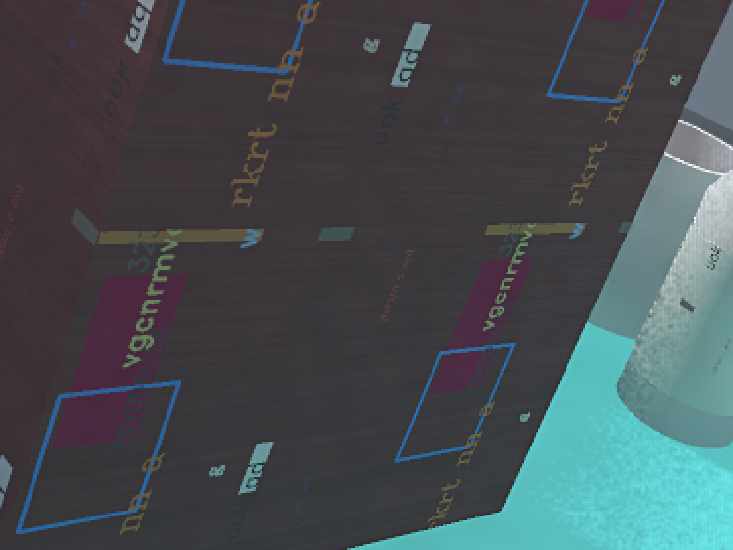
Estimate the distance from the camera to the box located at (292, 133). 291 millimeters, roughly.
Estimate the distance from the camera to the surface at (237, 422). 331 millimeters, roughly.
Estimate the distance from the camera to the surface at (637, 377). 521 millimeters, roughly.
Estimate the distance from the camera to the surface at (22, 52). 294 millimeters, roughly.
